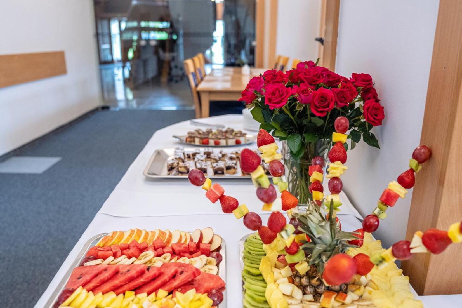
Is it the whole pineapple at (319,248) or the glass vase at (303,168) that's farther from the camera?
The glass vase.
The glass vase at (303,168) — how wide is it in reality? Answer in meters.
Approx. 0.115 m.
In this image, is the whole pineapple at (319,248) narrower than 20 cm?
Yes.
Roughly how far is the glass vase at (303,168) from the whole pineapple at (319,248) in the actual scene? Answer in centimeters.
Approx. 43.6 cm.
